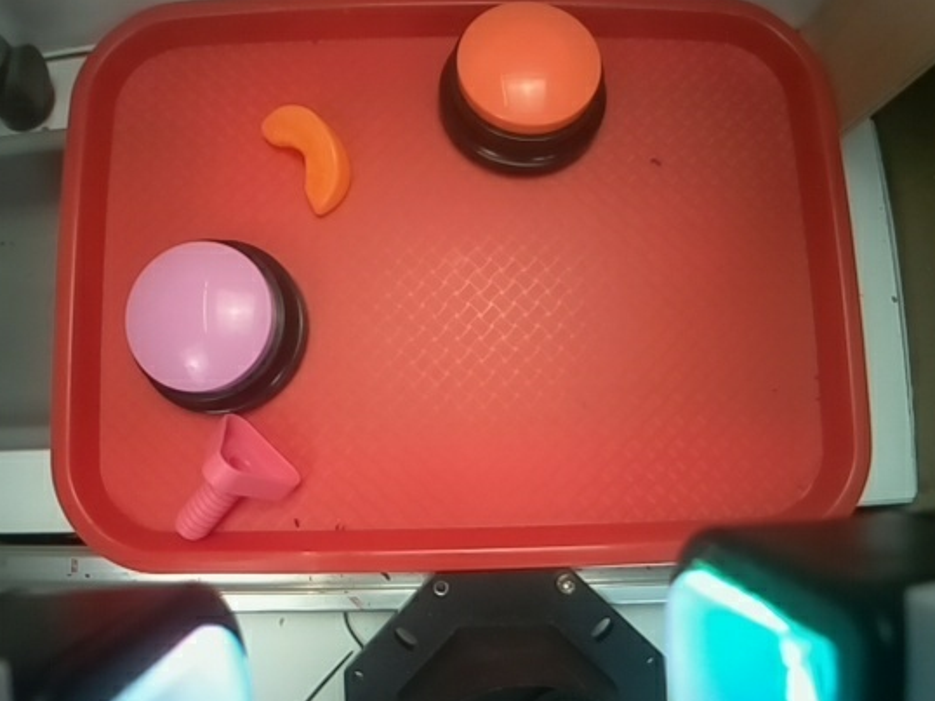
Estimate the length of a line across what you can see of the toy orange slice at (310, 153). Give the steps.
Actual span ≈ 5.8 cm
Endpoints: (280, 106), (341, 199)
Apparent span = √((341 − 280)² + (199 − 106)²) = 111 px
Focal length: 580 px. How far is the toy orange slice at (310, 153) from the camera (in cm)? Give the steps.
Depth = focal length × actual span ÷ apparent span = 580 × 5.8 ÷ 111 = 30.3 cm
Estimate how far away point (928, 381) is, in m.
0.283
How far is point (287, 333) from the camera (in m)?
0.271
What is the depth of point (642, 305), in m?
0.289
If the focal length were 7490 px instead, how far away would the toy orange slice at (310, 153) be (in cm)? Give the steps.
Depth = focal length × actual span ÷ apparent span = 7490 × 5.8 ÷ 111 = 391.4 cm
